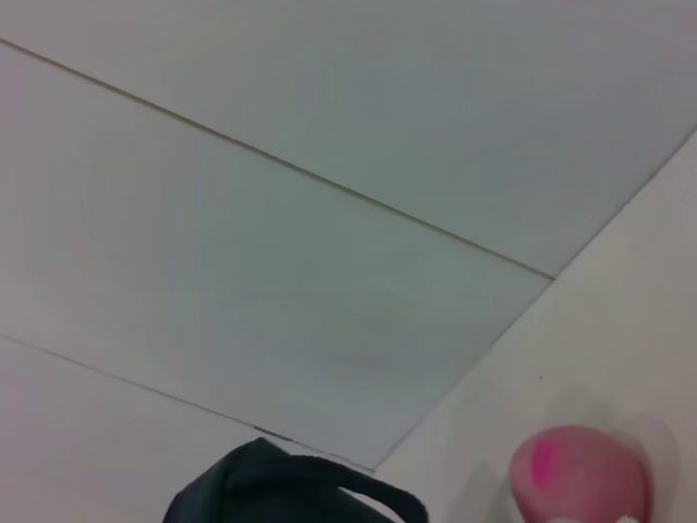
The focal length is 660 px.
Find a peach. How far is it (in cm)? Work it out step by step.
Pixel: (583, 479)
Edge pixels: (510, 474), (648, 474)
Size in the image = 648 - 510 = 138 px
True size: about 6.0 cm
Distance = focal length * true size / size in the image = 660 * 6.0 / 138 = 28.7 cm
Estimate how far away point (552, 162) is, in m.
0.415
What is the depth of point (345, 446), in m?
0.705
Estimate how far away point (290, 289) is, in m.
0.534
